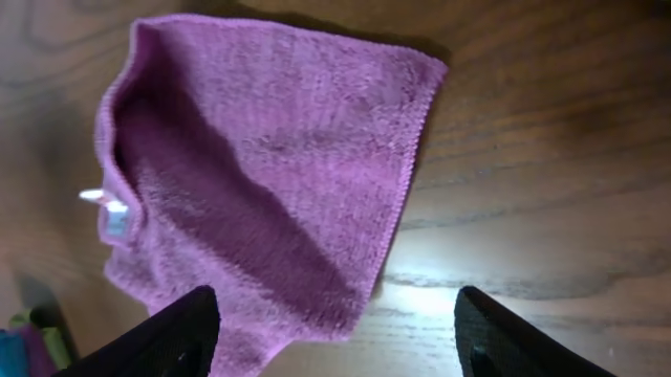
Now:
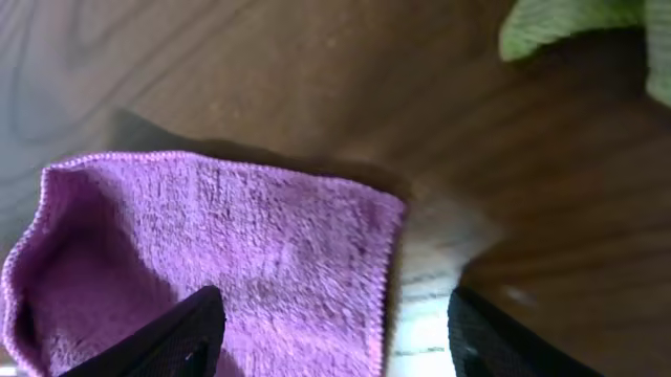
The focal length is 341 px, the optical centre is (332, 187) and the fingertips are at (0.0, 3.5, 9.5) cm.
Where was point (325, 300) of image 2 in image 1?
[375, 136]
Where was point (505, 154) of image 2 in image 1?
[527, 35]
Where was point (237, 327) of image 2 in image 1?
[292, 167]
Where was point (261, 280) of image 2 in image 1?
[316, 131]
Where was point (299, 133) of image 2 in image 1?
[367, 10]
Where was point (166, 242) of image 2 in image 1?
[232, 100]
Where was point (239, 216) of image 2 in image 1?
[308, 75]
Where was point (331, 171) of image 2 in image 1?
[393, 41]
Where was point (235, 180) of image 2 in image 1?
[308, 45]
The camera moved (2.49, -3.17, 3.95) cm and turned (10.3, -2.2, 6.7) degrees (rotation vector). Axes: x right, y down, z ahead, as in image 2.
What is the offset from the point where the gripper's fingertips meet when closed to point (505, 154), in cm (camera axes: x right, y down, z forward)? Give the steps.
In image 1: (527, 35)
Lens distortion: small
Without the rotation = (527, 35) rotated by (-10.3, 2.2, -6.7) degrees = (516, 80)
Shift in y = 80 - 154 = -74 px
Pixels from centre = 80 - 187 = -107 px
Depth = (focal length × move down - pixels from centre × move ahead) / shift = (341 × (-3.17) - (-107) × 3.95) / (-74) = (-1080.97 - (-422.65)) / (-74) = -658.32 / (-74) = 8.9 cm
Right of the camera = (x - centre x) × depth / focal length = (505 - 332) × 8.9 / 341 = 4.5 cm
Down from the camera = (y - centre y) × depth / focal length = (154 - 187) × 8.9 / 341 = -0.9 cm
Offset = (right, down, depth) - fingertips = (4.5, -0.9, 8.9) - (0.0, 3.5, 9.5) = (4.5, -4.4, -0.6) cm
If I closed now, would that point be between the fingertips? no
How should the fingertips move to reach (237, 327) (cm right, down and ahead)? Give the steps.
In image 1: (292, 167)
Lens distortion: small
Without the rotation = (292, 167) rotated by (-10.3, 2.2, -6.7) degrees = (307, 232)
Shift in y = 232 - 327 = -95 px
Pixels from centre = 232 - 187 = 45 px
Depth = (focal length × move down - pixels from centre × move ahead) / shift = (341 × (-3.17) - 45 × 3.95) / (-95) = (-1080.97 - 177.75) / (-95) = -1258.72 / (-95) = 13.2 cm
Right of the camera = (x - centre x) × depth / focal length = (237 - 332) × 13.2 / 341 = -3.7 cm
Down from the camera = (y - centre y) × depth / focal length = (327 - 187) × 13.2 / 341 = 5.4 cm
Offset = (right, down, depth) - fingertips = (-3.7, 5.4, 13.2) - (0.0, 3.5, 9.5) = (-3.7, 1.9, 3.7) cm
If I closed now, would that point be between the fingertips? no
